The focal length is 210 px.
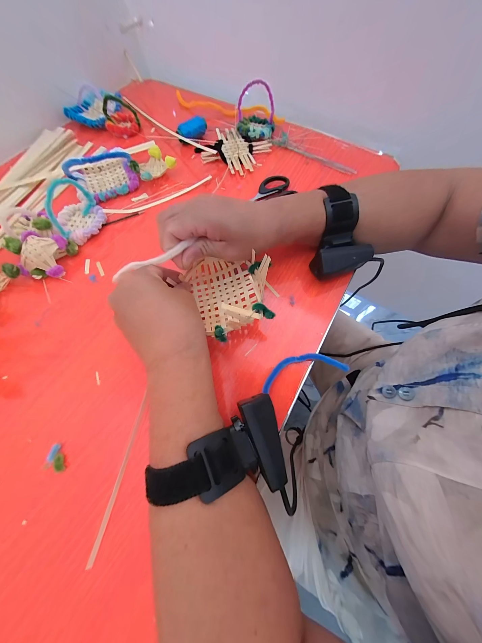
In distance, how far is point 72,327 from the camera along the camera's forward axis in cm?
25.6

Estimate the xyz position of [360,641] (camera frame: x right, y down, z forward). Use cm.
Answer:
(14.3, 38.1, 25.5)

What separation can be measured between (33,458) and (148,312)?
0.618ft

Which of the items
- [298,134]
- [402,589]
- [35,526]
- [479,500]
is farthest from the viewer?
[298,134]

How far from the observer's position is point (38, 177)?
332mm

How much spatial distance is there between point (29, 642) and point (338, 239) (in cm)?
44.8

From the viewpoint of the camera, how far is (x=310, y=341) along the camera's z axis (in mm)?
248

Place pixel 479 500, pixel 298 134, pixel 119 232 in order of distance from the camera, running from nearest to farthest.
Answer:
pixel 479 500, pixel 119 232, pixel 298 134

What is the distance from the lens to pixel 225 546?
0.421 ft

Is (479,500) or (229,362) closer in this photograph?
(479,500)

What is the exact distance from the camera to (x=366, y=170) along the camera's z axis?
1.226ft

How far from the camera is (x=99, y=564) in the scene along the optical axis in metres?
0.176

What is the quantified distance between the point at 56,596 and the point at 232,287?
12.09 inches

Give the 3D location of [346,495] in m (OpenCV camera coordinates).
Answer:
(0.114, 0.189, 0.231)

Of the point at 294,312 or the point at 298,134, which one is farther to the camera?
the point at 298,134

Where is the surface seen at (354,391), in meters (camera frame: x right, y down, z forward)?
(0.148, 0.092, 0.279)

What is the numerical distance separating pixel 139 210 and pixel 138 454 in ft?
1.050

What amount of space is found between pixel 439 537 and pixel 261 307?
186 mm

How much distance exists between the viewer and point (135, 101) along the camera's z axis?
48.4 cm

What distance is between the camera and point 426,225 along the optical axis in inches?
9.87

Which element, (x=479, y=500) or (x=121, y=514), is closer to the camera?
(x=479, y=500)

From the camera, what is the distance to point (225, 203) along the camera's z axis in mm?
197

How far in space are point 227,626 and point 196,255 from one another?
0.257 m
